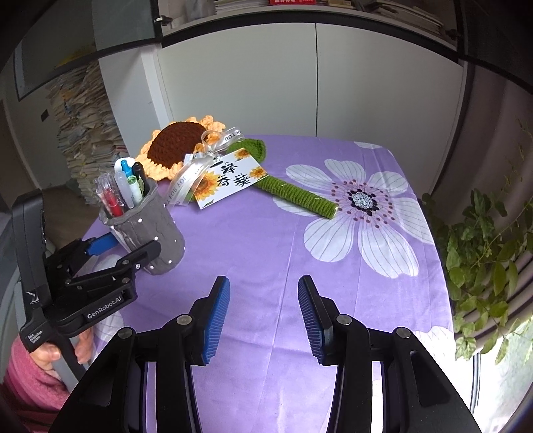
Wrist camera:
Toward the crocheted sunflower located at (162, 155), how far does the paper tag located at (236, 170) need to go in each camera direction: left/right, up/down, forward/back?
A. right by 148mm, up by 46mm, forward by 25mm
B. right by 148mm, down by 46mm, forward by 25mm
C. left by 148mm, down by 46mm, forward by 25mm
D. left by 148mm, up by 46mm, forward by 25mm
D.
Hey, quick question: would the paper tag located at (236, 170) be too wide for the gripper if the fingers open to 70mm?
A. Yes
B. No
A.
